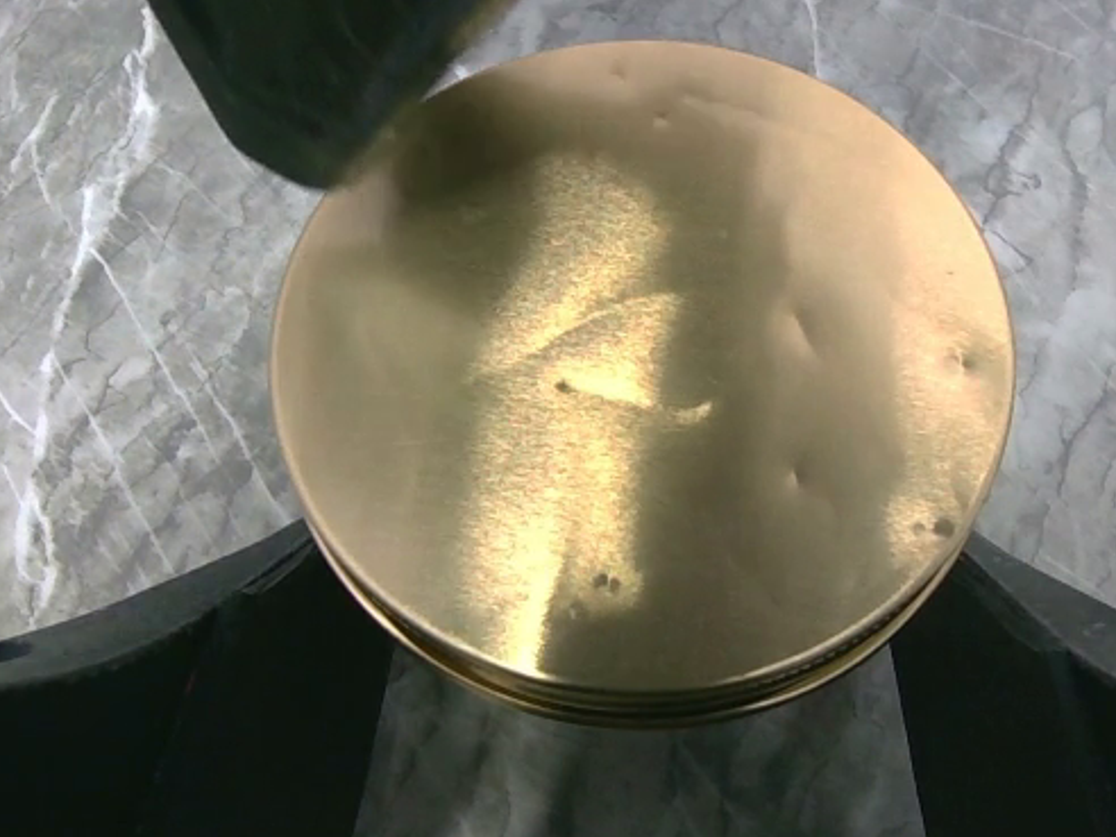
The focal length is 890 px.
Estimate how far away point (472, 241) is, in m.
0.100
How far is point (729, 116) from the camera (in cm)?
10.9
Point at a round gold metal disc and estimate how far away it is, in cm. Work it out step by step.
Position in the image: (640, 348)
Edge pixels: (273, 379), (1012, 379)
Size in the image = 1012 - 273 = 739 px
Physical size ≈ 7.8 cm
Distance from the camera = focal length · physical size / size in the image = 890 · 7.8 / 739 = 9.4 cm
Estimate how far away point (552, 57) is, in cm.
11.2
